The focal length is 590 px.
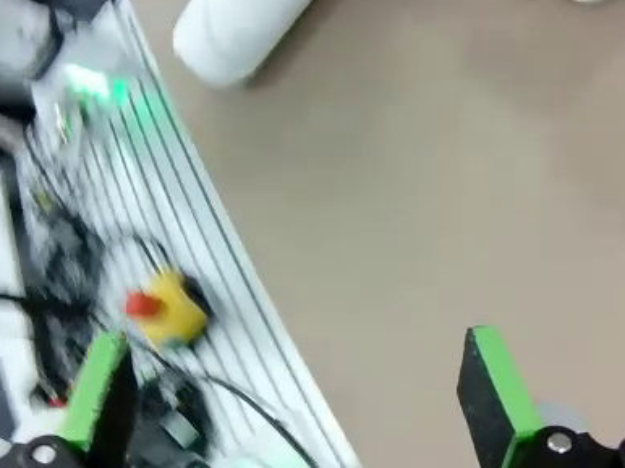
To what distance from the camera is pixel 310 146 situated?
0.472m

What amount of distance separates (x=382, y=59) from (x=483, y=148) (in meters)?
0.117

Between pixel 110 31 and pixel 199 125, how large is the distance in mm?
551

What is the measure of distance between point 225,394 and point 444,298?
37.9cm

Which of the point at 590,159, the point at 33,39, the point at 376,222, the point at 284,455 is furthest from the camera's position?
the point at 33,39

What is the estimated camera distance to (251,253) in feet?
1.617

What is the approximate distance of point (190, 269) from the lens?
0.759 meters

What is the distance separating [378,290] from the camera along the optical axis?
1.348 feet

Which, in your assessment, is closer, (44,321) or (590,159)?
(590,159)

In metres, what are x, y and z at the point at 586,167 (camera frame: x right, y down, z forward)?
(0.168, -0.039, 0.331)

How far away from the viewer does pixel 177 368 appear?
2.378 feet

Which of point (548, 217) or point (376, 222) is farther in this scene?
point (376, 222)

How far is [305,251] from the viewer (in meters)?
0.457

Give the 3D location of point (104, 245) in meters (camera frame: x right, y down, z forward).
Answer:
(-0.331, 0.021, 0.895)

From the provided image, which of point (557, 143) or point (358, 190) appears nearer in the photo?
point (557, 143)

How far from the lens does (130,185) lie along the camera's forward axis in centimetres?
88.3

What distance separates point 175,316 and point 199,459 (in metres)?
0.174

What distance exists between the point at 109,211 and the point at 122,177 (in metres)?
0.060

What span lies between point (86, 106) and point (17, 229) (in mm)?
311

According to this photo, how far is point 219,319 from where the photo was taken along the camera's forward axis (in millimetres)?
710

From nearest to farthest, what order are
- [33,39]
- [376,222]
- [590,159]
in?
[590,159] < [376,222] < [33,39]

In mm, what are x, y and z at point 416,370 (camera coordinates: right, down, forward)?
(69, 91, 381)

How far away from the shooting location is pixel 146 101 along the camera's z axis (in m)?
0.896
